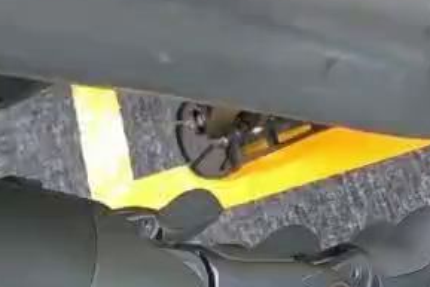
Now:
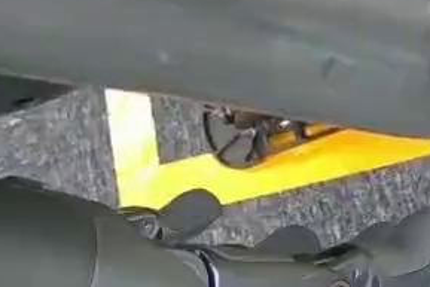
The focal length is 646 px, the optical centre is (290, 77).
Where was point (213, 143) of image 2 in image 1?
[187, 155]
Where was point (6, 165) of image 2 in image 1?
out of view
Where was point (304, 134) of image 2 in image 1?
[276, 141]
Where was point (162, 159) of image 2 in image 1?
[137, 174]
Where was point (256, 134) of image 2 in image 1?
[229, 144]
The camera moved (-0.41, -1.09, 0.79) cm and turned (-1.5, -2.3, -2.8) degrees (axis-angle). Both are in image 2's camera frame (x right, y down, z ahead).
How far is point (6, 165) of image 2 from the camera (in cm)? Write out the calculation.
Match in image 1: out of view, so can't triangulate
Depth ≈ 82.3 cm
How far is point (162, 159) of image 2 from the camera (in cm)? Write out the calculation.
Match in image 1: (137, 174)
Lens distortion: small
With the camera's turn undone = (137, 174) rotated by (1.5, 2.3, 2.8) degrees = (161, 149)
Parallax in y = 149 - 159 = -10 px
Pixels from centre = 149 - 77 = 72 px
Depth = (focal length × move down - pixels from centre × move ahead) / parallax = (646 × (-1.09) - 72 × 0.79) / (-10) = (-704.14 - 56.88) / (-10) = -761.02 / (-10) = 76.1 cm
